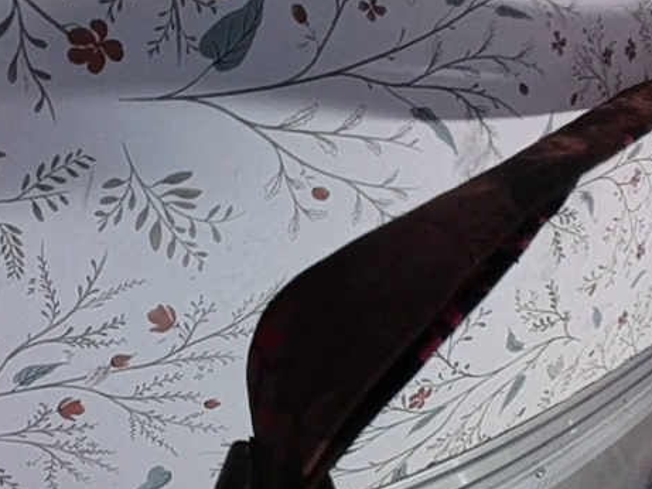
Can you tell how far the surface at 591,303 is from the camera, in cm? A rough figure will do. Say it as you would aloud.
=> thirty-three centimetres
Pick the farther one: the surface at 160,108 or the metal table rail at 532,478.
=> the metal table rail at 532,478
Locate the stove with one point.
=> not found
